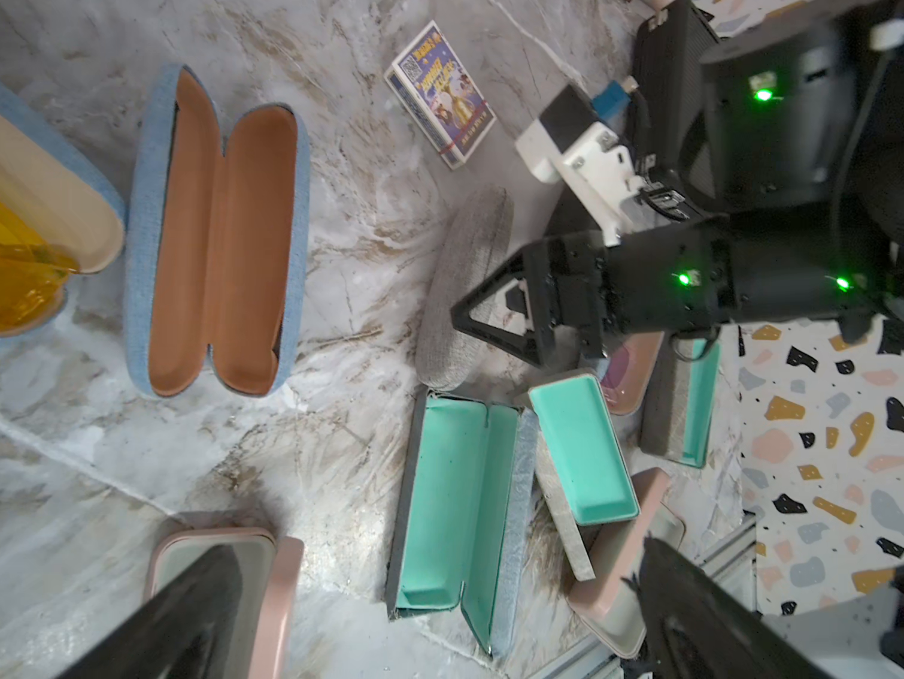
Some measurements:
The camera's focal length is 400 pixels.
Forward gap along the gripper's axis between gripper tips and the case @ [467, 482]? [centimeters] 18.7
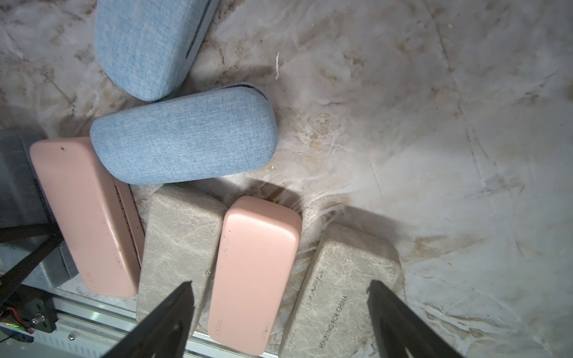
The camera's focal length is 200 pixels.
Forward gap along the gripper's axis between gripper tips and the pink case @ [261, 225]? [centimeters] 7.0
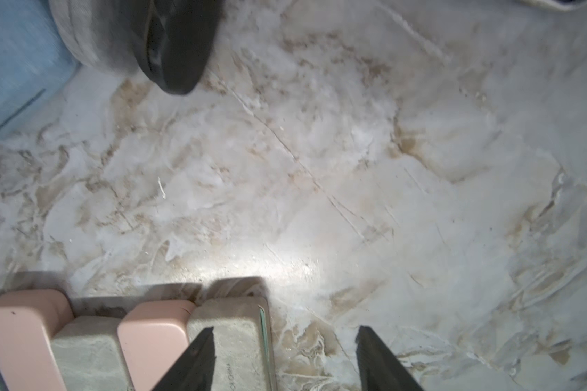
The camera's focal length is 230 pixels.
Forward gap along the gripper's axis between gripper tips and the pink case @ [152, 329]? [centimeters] 8.2
